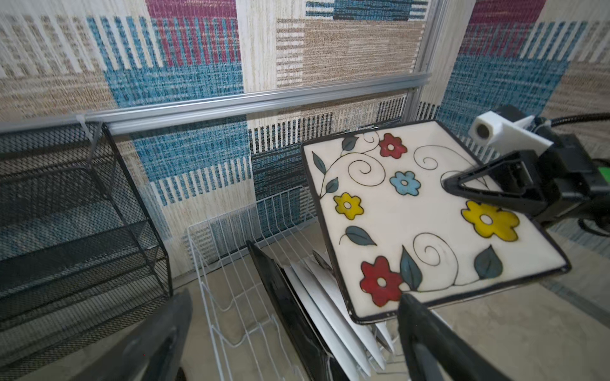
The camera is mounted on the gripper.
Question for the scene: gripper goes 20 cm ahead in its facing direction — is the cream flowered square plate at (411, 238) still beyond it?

No

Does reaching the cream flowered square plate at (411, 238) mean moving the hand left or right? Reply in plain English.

The lateral correction needed for the cream flowered square plate at (411, 238) is to the right.

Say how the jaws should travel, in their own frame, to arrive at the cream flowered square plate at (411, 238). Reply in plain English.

Measured from the fingertips in gripper coordinates, the cream flowered square plate at (411, 238) lies 12.3 cm right, 5.6 cm down and 10.7 cm forward.

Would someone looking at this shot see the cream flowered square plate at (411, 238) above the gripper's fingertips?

Yes.

